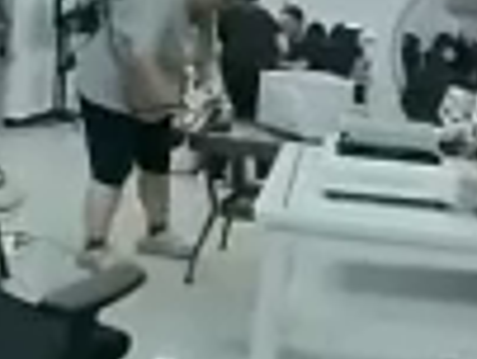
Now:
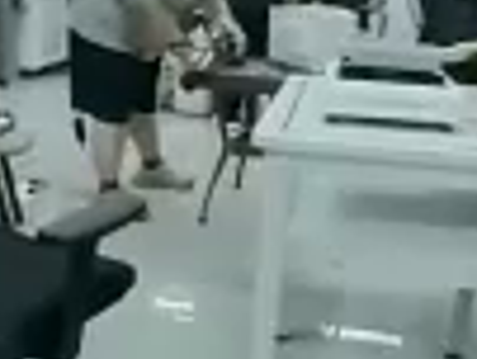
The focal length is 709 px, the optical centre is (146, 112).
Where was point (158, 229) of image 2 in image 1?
[153, 294]
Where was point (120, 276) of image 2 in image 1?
[116, 342]
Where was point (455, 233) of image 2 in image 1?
[446, 308]
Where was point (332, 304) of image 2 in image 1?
out of view
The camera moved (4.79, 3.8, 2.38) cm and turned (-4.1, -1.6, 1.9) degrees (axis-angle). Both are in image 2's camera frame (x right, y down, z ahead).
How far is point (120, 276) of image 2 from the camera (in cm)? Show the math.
In image 1: (116, 342)
Lens distortion: too large to triangulate
Depth by eye ≈ 141.9 cm
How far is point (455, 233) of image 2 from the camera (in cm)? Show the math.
In image 1: (446, 308)
Lens distortion: too large to triangulate
Depth by eye ≈ 132.3 cm
